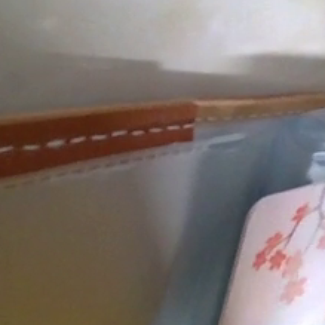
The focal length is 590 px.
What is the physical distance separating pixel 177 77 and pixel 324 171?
0.031 m

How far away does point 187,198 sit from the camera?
0.282 ft

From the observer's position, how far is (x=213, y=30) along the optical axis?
0.081 m

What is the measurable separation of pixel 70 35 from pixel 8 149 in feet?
0.050

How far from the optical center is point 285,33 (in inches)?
3.53

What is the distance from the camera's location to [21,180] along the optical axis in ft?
0.223

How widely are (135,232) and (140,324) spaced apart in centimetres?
1.7

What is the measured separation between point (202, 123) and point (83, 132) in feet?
0.063

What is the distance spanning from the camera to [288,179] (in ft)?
0.306

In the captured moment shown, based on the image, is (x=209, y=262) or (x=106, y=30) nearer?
(x=106, y=30)

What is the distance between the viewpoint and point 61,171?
7.1cm

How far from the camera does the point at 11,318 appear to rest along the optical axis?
0.244 ft

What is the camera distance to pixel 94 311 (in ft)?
0.273

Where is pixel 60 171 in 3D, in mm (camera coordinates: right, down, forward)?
(-12, 1, 71)

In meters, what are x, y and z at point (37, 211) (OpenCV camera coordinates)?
(-0.015, 0.006, 0.071)

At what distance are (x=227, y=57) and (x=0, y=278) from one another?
4.4 cm

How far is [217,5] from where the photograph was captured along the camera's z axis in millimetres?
80

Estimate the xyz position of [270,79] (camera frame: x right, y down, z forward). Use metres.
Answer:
(0.017, -0.013, 0.092)

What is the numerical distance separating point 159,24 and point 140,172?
0.064 feet

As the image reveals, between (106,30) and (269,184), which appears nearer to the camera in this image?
(106,30)
